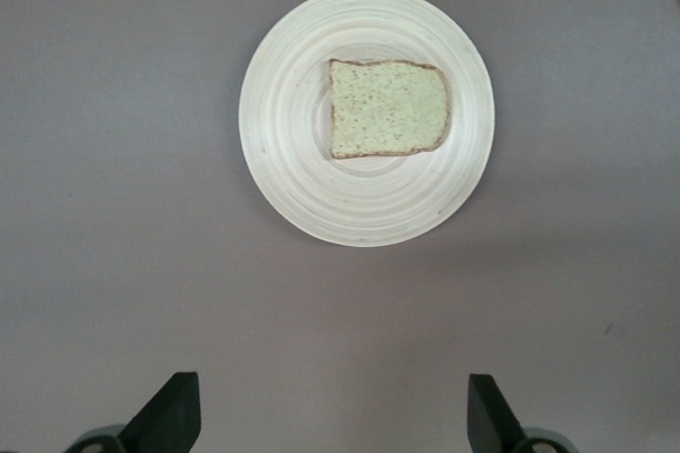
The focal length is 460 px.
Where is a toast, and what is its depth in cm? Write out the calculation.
Location: (387, 108)
Opposite edges: (332, 108), (450, 108)
Size in pixels = 450 - 332 = 118 px
Actual size: about 14.0 cm
Distance from the camera = focal length * actual size / size in pixels = 460 * 14.0 / 118 = 54.6 cm
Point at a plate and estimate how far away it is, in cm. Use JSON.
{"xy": [288, 165], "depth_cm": 56.7}
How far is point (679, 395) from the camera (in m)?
0.67
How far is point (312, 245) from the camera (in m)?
0.61
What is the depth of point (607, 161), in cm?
59.5
